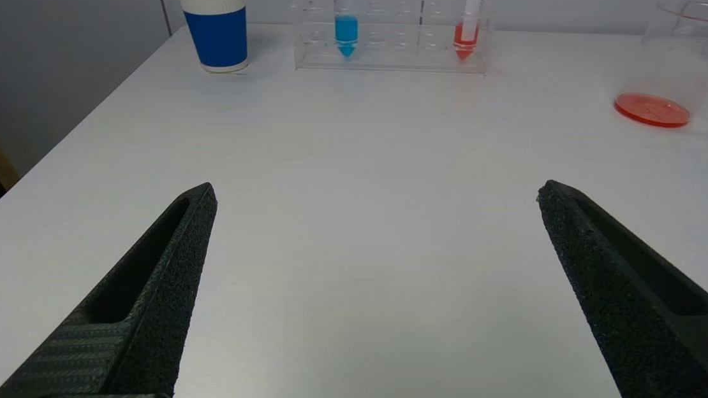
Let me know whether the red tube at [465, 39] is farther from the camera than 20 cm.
yes
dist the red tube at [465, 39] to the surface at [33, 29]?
72.1 cm
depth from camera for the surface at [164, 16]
68.3 cm
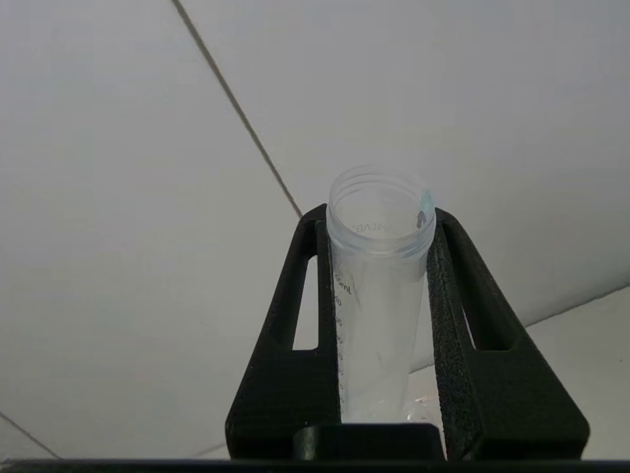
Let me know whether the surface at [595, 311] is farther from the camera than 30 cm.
yes
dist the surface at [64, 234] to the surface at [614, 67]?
50.2 cm
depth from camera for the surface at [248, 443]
6.5 cm
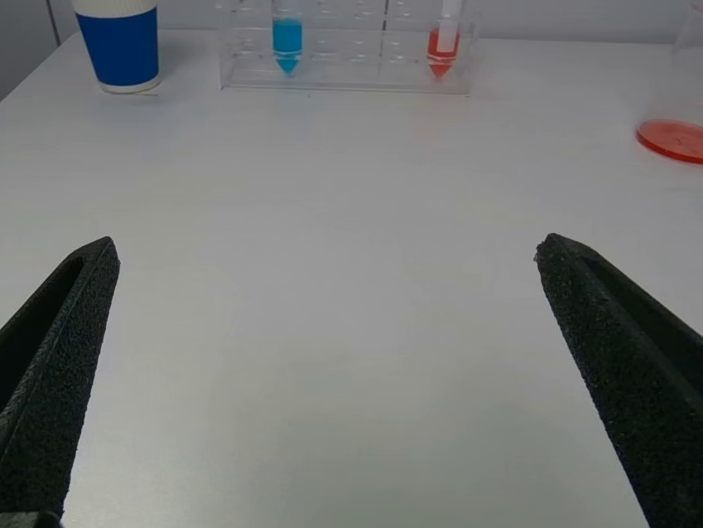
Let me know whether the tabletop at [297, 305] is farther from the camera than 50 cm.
no
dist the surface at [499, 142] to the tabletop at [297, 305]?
25.7 cm
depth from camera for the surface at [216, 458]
22.4 cm
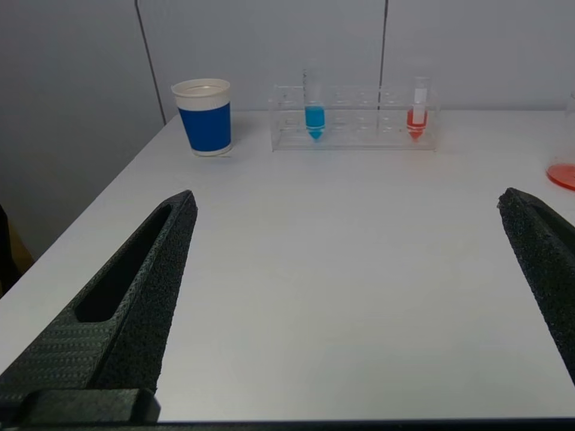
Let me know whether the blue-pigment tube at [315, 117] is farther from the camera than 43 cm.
yes
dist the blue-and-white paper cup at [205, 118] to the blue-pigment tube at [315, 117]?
15.1 cm
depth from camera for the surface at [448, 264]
35.0 cm
